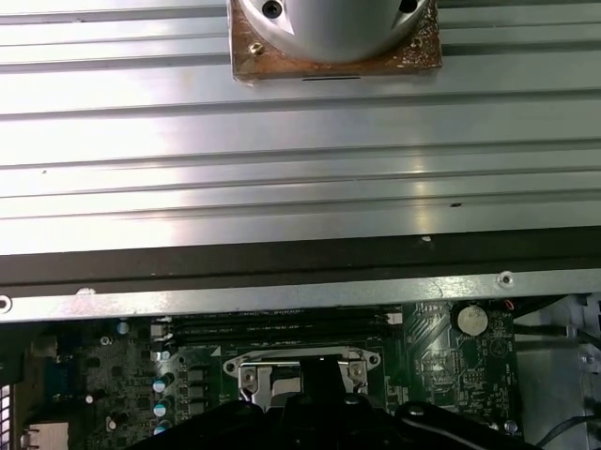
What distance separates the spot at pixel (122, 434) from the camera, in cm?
24.0 cm

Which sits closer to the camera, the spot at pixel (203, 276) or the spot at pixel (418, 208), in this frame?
The spot at pixel (203, 276)

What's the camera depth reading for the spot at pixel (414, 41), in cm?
27.9 cm

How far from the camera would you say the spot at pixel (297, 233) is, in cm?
28.0 cm

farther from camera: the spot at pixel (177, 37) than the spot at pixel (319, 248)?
Yep

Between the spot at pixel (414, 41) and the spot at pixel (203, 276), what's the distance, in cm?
26.2 cm

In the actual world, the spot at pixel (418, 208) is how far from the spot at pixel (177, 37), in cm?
22.8 cm

